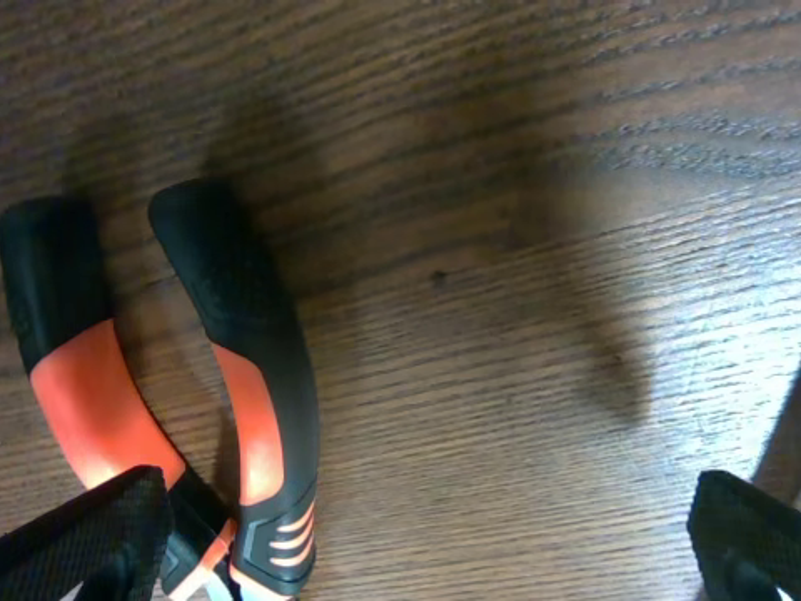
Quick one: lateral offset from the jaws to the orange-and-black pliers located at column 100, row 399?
left 6.5 centimetres
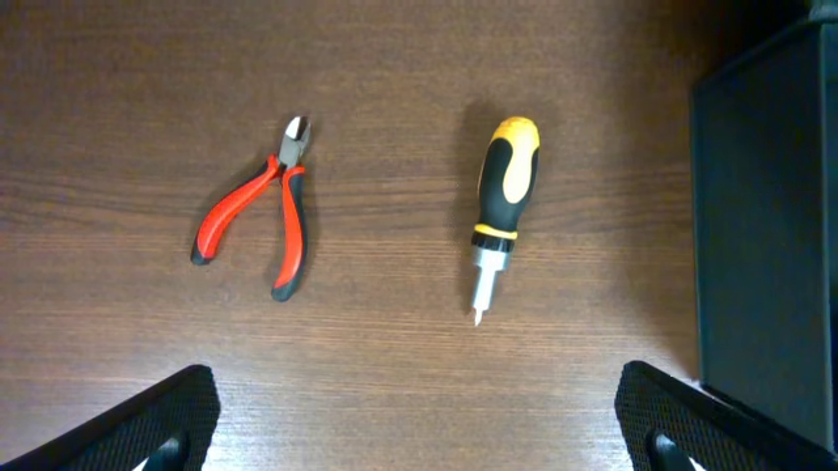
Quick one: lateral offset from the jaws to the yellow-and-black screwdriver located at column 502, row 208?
right 4.5 centimetres
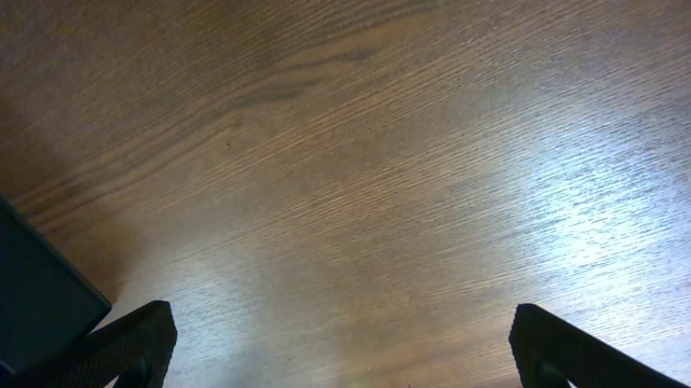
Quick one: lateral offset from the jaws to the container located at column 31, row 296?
left 24.7 centimetres
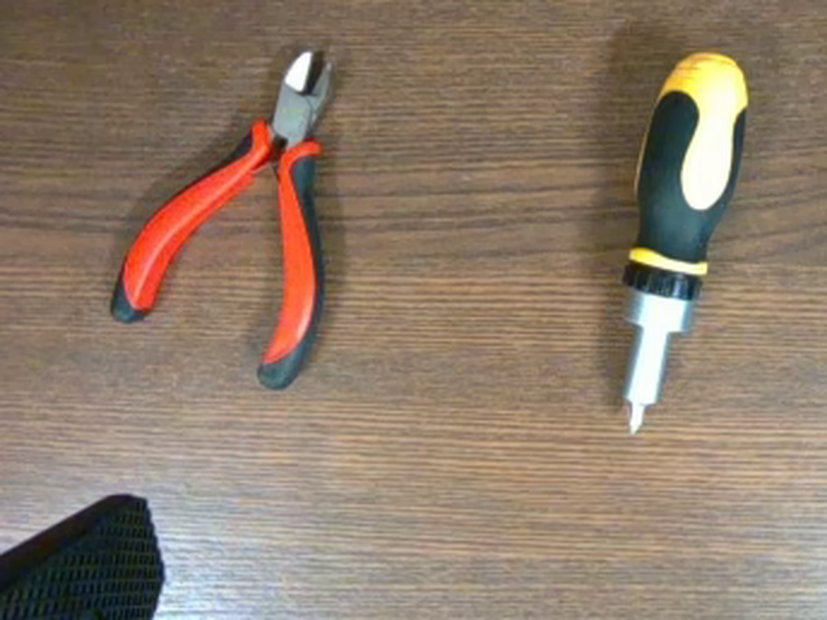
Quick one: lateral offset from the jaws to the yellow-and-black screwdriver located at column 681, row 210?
right 4.6 centimetres
